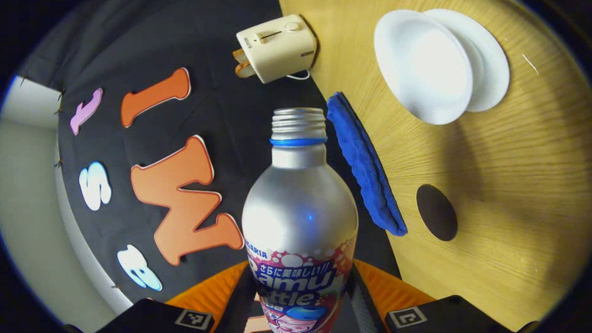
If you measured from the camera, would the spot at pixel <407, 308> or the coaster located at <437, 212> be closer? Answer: spot at pixel <407, 308>
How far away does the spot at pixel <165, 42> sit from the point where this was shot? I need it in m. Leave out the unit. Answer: 0.456
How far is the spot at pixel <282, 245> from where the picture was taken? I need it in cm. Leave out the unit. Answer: 8.5
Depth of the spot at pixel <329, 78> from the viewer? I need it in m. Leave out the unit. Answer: 0.425
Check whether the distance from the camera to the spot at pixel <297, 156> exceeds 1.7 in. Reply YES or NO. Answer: YES
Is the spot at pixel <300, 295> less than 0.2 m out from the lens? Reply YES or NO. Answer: YES
